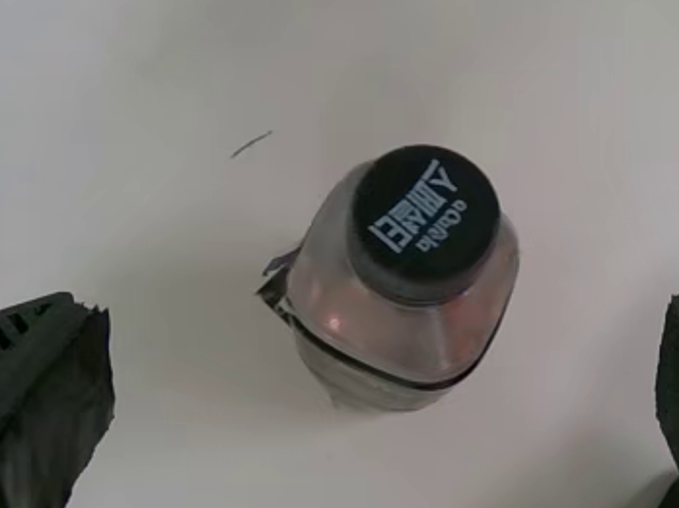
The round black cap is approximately 4 cm in width.
